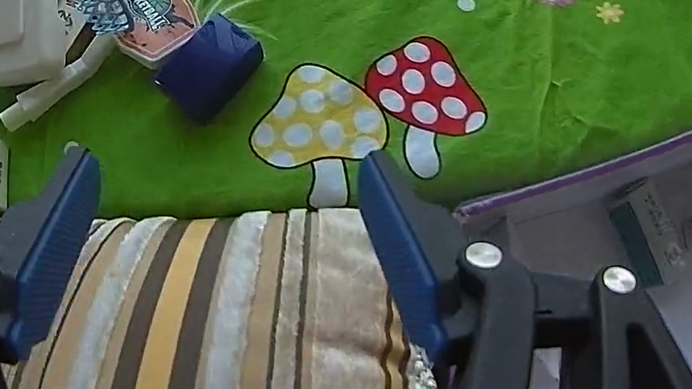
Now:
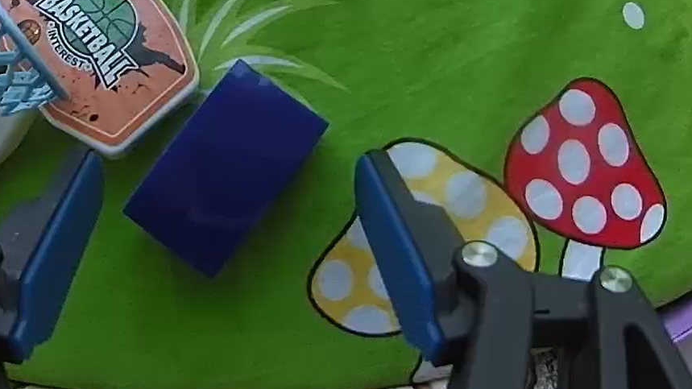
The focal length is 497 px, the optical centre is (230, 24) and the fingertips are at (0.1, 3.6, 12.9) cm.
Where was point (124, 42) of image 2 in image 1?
[163, 11]
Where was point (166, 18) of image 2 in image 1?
[186, 1]
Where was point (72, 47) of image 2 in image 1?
[136, 12]
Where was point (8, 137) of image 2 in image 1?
[93, 61]
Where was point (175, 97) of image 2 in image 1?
[186, 38]
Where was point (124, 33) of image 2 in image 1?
[163, 7]
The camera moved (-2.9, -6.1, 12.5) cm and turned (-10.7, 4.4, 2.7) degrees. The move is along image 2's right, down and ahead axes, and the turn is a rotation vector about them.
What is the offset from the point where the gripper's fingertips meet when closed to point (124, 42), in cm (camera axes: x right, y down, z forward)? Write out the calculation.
In image 1: (163, 11)
Lens distortion: small
With the camera's turn undone = (163, 11) rotated by (10.7, -4.4, -2.7) degrees = (119, -80)
Shift in y = -80 - 42 = -122 px
Pixels from centre = -80 - 24 = -104 px
Depth = (focal length * move down - pixels from centre * move ahead) / shift = (497 * (-6.1) - (-104) * 12.5) / (-122) = (-3031.7 - (-1300)) / (-122) = -1731.7 / (-122) = 14.2 cm
Right of the camera = (x - centre x) * depth / focal length = (124 - 230) * 14.2 / 497 = -3.0 cm
Down from the camera = (y - centre y) * depth / focal length = (42 - 24) * 14.2 / 497 = 0.5 cm
Offset = (right, down, depth) - fingertips = (-3.0, 0.5, 14.2) - (0.1, 3.6, 12.9) = (-3.1, -3.1, 1.3) cm
Between the fingers? no
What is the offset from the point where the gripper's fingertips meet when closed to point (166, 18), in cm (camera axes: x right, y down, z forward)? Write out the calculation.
In image 1: (186, 1)
Lens distortion: small
With the camera's turn undone = (186, 1) rotated by (10.7, -4.4, -2.7) degrees = (142, -92)
Shift in y = -92 - 18 = -110 px
Pixels from centre = -92 - 24 = -116 px
Depth = (focal length * move down - pixels from centre * move ahead) / shift = (497 * (-6.1) - (-116) * 12.5) / (-110) = (-3031.7 - (-1450)) / (-110) = -1581.7 / (-110) = 14.4 cm
Right of the camera = (x - centre x) * depth / focal length = (166 - 230) * 14.4 / 497 = -1.9 cm
Down from the camera = (y - centre y) * depth / focal length = (18 - 24) * 14.4 / 497 = -0.2 cm
Offset = (right, down, depth) - fingertips = (-1.9, -0.2, 14.4) - (0.1, 3.6, 12.9) = (-2.0, -3.8, 1.5) cm
Between the fingers? no
